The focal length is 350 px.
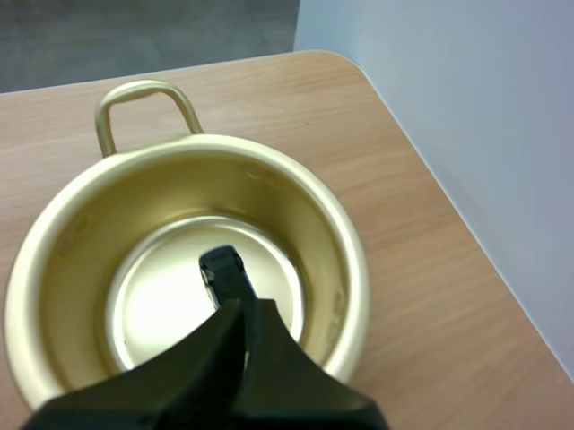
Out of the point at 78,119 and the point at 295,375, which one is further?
the point at 78,119

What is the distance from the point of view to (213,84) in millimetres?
323

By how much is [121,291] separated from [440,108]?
10.57 inches

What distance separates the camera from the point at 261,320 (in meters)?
0.097

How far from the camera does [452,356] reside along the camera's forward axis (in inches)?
9.27

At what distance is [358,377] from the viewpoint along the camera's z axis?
0.221 m

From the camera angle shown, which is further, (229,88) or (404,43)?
(229,88)

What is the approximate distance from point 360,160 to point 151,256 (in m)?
0.188

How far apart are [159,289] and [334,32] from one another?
33.1 cm

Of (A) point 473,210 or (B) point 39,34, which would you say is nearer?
(A) point 473,210

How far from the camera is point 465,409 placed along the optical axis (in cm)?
22.1

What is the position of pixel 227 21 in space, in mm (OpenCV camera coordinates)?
(-290, -925, 1618)

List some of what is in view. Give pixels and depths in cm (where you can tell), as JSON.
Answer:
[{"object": "pot", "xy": [345, 246], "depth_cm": 18.4}, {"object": "car", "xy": [222, 269]}]

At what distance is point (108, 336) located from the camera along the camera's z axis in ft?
0.620

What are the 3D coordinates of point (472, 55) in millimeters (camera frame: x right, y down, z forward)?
(126, -112, 237)

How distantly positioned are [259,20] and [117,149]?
1651mm

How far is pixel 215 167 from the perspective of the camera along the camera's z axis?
20.6 centimetres

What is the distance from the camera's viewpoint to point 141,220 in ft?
0.697
